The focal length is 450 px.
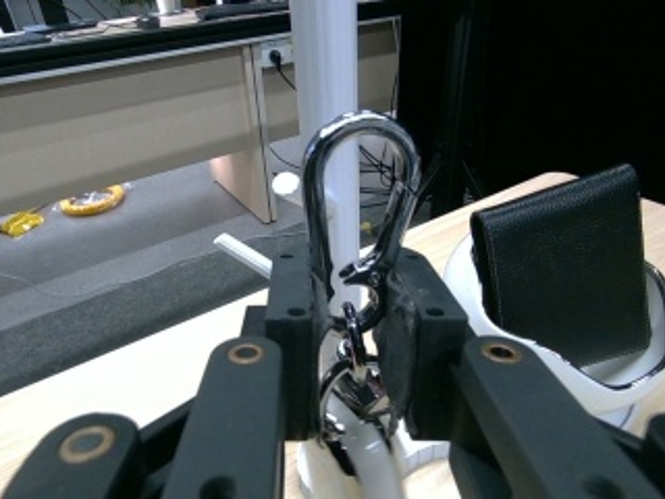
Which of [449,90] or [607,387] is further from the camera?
[449,90]

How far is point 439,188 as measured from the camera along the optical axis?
1.46 m

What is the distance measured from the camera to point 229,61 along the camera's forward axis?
137.8 centimetres

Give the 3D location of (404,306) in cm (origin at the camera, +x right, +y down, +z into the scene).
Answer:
(1.4, 1.1, 8.7)

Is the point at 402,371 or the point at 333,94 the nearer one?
the point at 402,371

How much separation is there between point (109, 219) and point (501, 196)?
1.76 meters

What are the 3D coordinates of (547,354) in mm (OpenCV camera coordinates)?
(108, 53, 231)

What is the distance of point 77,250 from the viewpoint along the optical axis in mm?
1682

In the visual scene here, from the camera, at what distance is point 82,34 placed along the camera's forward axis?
0.86 meters

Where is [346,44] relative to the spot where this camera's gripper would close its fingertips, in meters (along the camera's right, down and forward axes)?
(0.000, -0.067, 0.018)

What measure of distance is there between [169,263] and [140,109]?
0.54 metres

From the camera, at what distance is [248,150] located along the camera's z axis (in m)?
1.63

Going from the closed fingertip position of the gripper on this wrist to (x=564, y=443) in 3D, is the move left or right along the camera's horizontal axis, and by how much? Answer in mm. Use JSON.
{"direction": "right", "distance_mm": 24}

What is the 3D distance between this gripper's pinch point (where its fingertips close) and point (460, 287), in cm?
16.9

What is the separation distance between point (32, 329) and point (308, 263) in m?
1.54

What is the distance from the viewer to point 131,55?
823 millimetres

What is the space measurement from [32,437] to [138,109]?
3.960 ft

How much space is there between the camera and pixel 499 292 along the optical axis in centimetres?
25.4

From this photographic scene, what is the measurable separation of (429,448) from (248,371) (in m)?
0.24

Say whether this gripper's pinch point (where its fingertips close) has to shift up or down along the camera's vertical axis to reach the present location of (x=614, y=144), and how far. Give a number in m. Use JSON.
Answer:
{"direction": "up", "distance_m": 0.242}

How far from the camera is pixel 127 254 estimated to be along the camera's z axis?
164.3 centimetres

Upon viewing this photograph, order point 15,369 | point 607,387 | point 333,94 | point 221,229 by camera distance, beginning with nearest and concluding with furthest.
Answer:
point 333,94, point 607,387, point 15,369, point 221,229

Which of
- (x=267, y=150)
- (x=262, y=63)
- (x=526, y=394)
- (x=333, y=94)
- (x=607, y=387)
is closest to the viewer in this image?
(x=526, y=394)

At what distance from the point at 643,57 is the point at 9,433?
3.847 ft

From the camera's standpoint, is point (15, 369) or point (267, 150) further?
point (267, 150)

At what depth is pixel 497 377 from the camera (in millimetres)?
67

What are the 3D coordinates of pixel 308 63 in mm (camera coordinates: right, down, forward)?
(-7, -55, 134)
